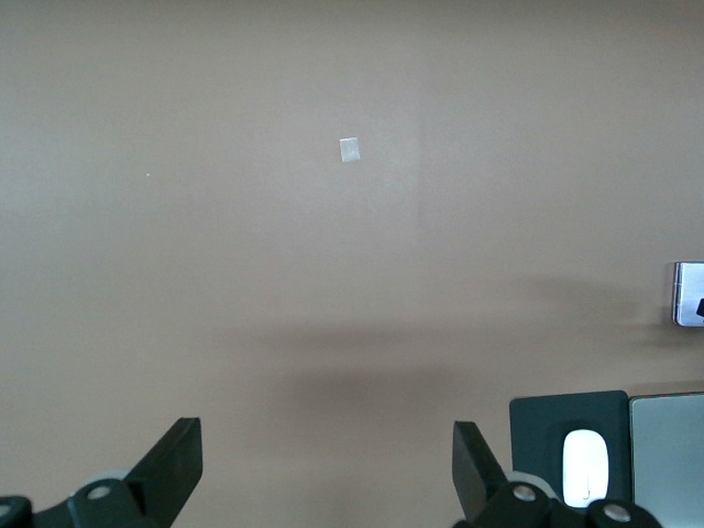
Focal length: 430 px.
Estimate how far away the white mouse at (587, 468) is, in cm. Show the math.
Physical size ≈ 6.1 cm
Edge pixels: (562, 468), (608, 468)
Size in pixels = 608 - 562 = 46 px
Depth = focal length × physical size / size in pixels = 430 × 6.1 / 46 = 57.0 cm
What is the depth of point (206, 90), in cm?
56.6
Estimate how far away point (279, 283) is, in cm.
58.8
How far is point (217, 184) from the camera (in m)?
0.58
